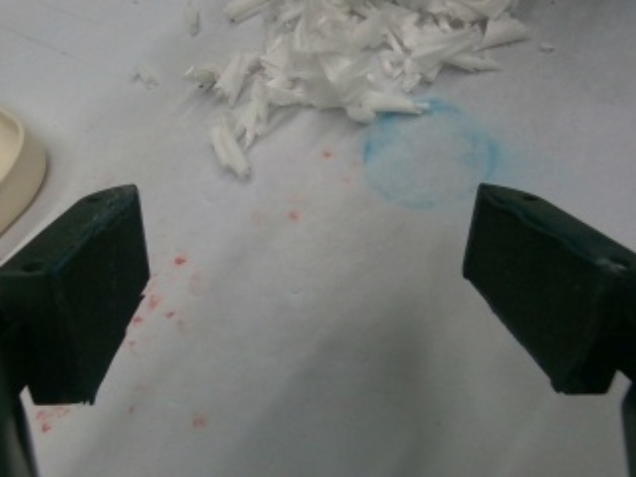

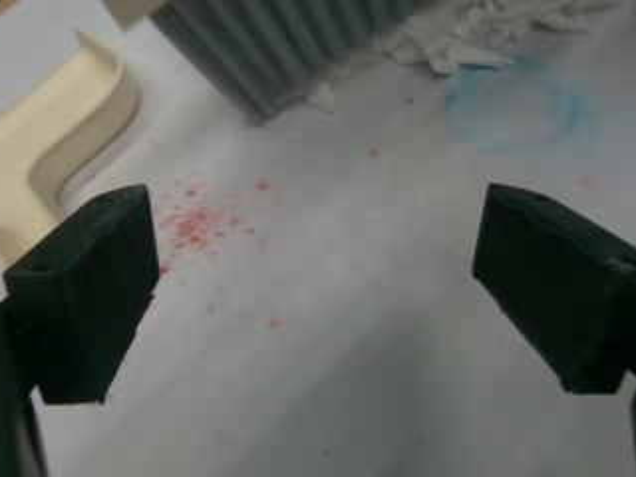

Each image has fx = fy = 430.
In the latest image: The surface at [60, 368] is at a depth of 2.7 inches.
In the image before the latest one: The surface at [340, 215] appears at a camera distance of 6.0 inches.
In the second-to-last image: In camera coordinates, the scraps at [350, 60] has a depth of 6.4 inches.
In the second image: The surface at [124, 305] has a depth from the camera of 3.3 inches.
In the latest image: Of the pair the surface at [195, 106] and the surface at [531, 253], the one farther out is the surface at [195, 106].
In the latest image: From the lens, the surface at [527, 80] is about 6.6 inches away.
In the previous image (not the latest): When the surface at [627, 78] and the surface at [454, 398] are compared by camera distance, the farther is the surface at [627, 78].
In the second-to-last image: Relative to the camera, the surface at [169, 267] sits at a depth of 6.2 inches.
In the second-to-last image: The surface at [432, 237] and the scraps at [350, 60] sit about 2.9 inches from each other.
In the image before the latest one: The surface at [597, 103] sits 5.9 inches from the camera.
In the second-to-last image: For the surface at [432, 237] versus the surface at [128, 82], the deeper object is the surface at [128, 82].
